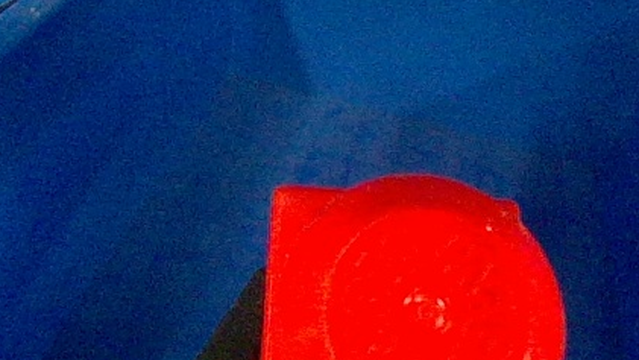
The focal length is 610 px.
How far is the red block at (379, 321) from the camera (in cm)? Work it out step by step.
Real span ≈ 3.1 cm
Endpoints: (265, 313), (565, 336)
Span in pixels = √((565 - 265)² + (336 - 313)²) = 301 px
Distance = focal length × real span / span in pixels = 610 × 3.1 / 301 = 6.3 cm
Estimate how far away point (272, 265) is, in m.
0.07
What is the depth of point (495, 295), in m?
0.06
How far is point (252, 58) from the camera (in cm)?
49.9
